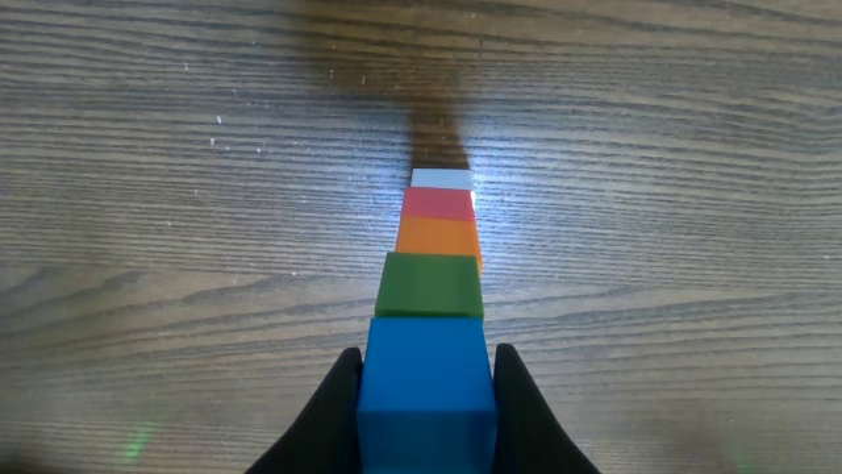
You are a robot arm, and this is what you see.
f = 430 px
- Direction in the image for moving the blue cube at (428, 407) to the orange cube at (428, 235)? Answer up or down.
- Up
- Up or down in the image: which way must the blue cube at (428, 407) move to reach the green cube at (430, 282)?
- Up
- Relative to the blue cube at (428, 407), is the orange cube at (428, 235) farther from or closer to the camera?
- Farther
- So the gripper opens to 1 cm. Is the green cube at (430, 282) too wide for it? Write 1 for yes and 0 for no.
- 1
